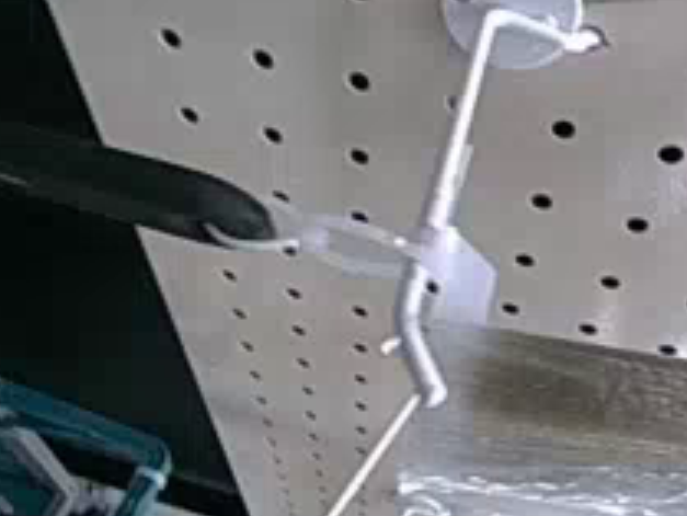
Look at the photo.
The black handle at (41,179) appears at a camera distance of 5 inches.
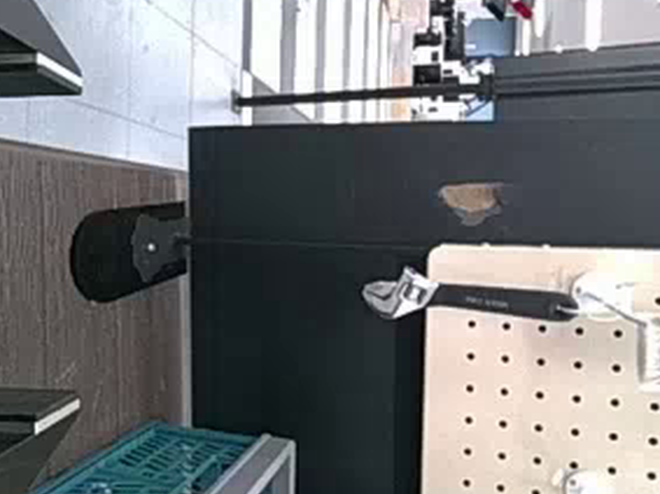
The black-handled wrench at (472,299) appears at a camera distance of 15 inches.
